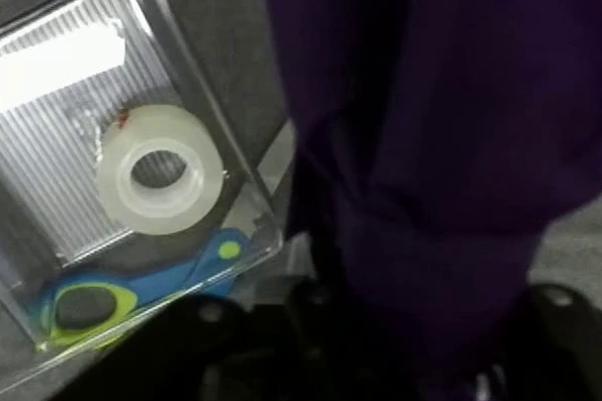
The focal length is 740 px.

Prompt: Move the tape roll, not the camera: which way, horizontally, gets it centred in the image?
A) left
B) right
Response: B

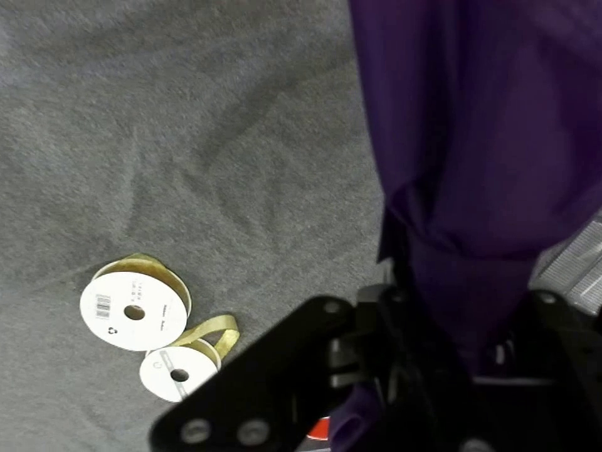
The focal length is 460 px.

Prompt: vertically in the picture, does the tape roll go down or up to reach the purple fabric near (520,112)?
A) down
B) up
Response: B

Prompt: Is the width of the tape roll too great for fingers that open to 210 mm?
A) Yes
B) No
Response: B

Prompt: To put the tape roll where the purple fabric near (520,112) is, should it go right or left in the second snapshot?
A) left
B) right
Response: B

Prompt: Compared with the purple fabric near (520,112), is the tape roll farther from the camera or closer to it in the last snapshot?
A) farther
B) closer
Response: A

